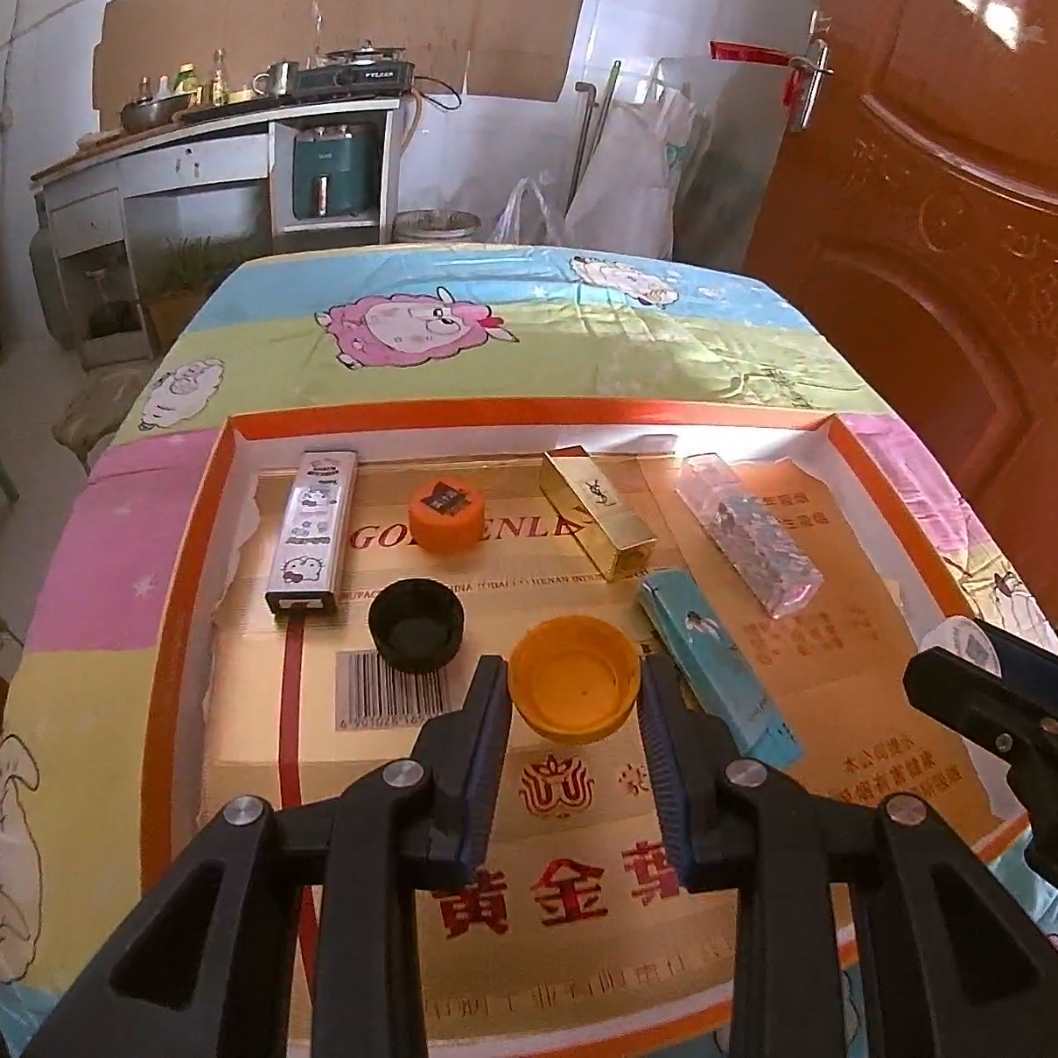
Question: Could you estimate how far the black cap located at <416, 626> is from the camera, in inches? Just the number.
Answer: 6.6

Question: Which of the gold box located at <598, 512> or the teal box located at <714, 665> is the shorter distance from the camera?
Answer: teal box

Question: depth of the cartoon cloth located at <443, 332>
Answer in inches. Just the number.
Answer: 12.5

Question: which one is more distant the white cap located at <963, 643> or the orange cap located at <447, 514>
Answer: orange cap

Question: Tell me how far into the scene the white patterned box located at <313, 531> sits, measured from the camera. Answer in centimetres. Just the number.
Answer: 17.7

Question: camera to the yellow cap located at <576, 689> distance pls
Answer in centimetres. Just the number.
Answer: 11.9

